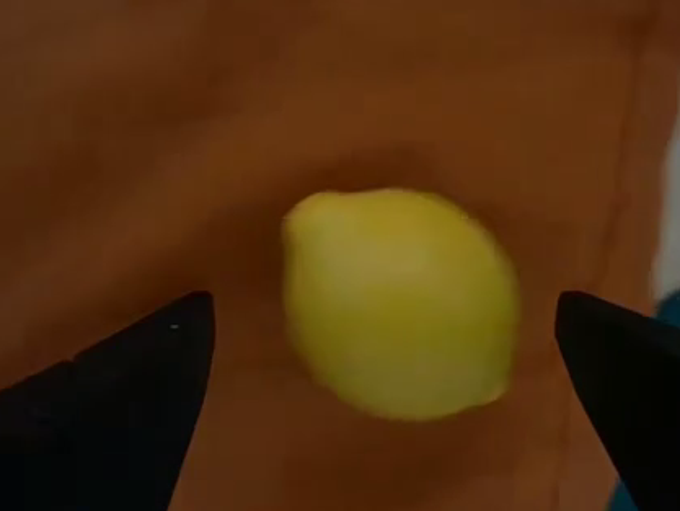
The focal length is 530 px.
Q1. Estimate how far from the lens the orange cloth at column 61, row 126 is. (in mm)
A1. about 102 mm

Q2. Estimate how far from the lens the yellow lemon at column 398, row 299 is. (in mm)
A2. about 96 mm

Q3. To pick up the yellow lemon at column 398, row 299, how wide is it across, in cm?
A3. about 4.9 cm

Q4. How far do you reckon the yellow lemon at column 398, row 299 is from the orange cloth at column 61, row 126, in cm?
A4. about 7.3 cm

